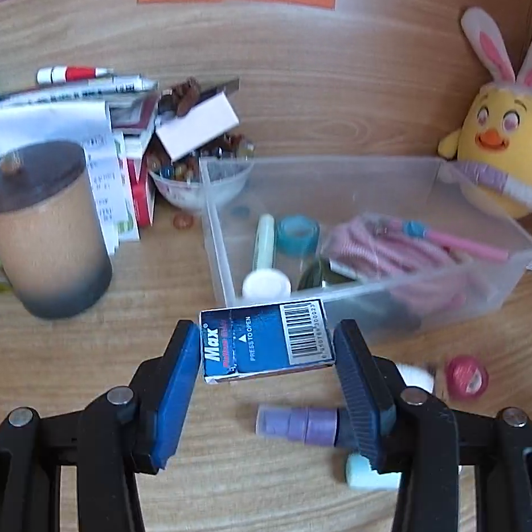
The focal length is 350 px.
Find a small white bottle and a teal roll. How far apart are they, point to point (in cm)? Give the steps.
Small white bottle: at (267, 283), depth ≈ 21.0 cm
Teal roll: at (297, 233), depth ≈ 31.0 cm
Gap in the image plane ≈ 4.2 cm
Depth gap = 31.0 − 21.0 = 10.0 cm
Straight-line distance = √(gap in the image plane² + depth gap²) = √(4.2² + 10.0²) = 10.8 cm
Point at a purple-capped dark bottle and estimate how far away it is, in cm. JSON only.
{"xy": [297, 427], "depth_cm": 17.2}
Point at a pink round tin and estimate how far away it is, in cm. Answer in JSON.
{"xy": [468, 377], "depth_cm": 20.4}
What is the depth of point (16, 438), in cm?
5.2
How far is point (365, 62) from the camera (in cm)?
36.6
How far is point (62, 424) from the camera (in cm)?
6.6
